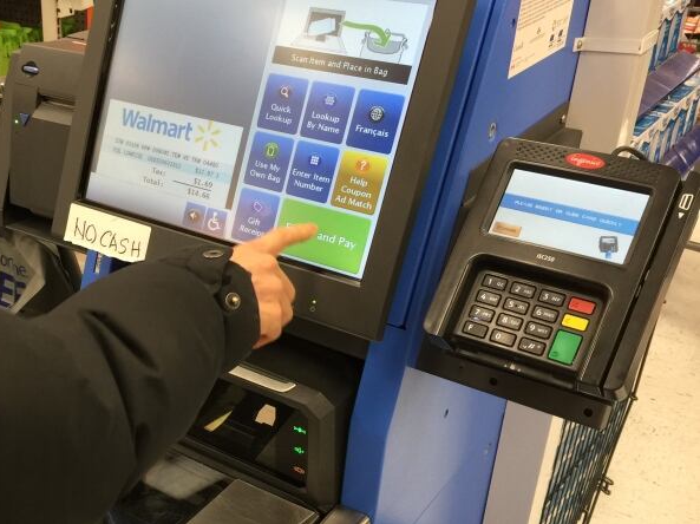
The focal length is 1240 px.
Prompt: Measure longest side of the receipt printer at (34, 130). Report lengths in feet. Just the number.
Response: 0.7

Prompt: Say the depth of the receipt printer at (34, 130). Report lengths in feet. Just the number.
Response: 4.2

